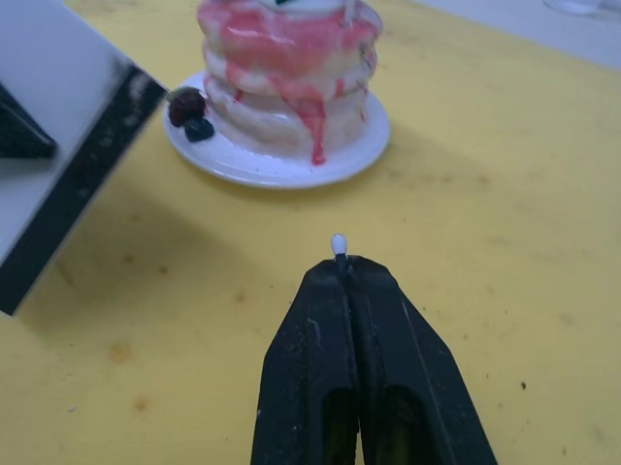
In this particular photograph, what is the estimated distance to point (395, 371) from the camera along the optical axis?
6.1 centimetres

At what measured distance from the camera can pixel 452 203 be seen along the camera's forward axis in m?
0.197

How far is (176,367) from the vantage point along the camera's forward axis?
128 mm

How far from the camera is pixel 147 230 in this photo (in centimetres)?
16.4

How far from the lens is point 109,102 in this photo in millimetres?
100

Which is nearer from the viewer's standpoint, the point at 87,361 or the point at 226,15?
the point at 87,361

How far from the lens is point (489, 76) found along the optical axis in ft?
0.982

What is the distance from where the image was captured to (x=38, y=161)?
10.3 cm

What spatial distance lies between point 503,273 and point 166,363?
145 mm

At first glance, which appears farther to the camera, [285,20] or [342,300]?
[285,20]

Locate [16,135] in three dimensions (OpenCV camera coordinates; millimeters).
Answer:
(-79, -26, 98)

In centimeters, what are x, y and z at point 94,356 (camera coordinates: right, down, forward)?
(-7.5, 4.2, 12.7)

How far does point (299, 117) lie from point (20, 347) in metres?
0.138

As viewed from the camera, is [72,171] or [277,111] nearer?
[72,171]

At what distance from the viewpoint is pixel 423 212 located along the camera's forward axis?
0.191 m

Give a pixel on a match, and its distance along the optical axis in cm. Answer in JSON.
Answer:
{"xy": [339, 245], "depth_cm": 11.4}

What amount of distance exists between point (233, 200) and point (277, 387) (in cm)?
13.2

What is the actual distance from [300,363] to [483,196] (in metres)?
0.174
